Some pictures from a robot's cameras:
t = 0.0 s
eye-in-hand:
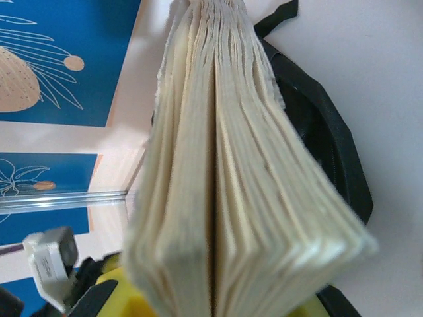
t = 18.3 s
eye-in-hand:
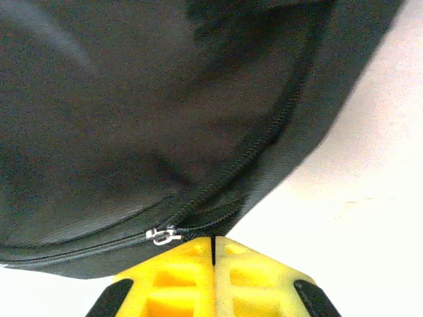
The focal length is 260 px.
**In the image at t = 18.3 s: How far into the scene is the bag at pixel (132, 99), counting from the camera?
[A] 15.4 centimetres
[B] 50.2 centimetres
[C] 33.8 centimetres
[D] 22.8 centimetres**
[A]

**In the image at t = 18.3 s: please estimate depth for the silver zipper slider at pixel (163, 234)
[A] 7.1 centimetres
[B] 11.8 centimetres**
[B]

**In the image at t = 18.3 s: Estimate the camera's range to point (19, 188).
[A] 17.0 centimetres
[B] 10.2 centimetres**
[A]

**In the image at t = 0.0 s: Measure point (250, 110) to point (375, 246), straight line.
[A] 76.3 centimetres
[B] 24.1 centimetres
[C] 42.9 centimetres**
[B]

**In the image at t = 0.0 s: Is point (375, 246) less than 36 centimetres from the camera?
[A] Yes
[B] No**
[A]

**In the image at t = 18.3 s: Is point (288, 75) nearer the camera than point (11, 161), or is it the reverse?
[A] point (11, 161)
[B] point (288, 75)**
[B]

